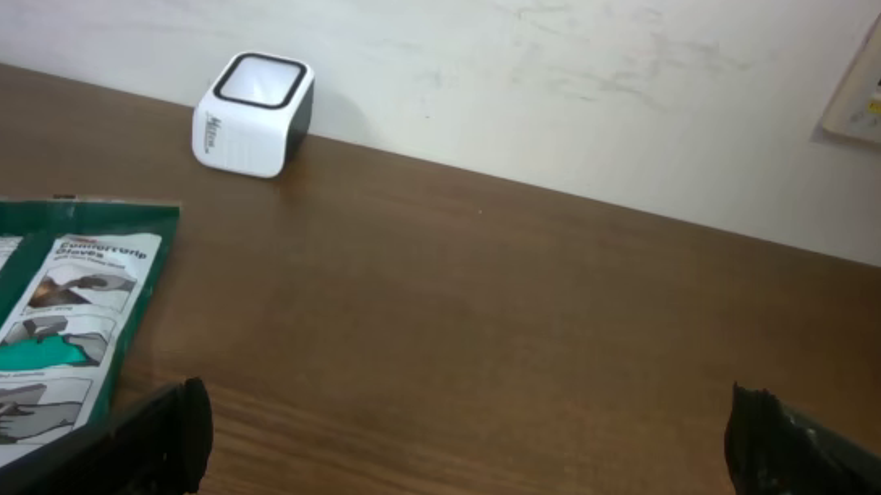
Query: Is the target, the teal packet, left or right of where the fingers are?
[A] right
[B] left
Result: B
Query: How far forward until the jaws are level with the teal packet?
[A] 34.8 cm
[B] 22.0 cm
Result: B
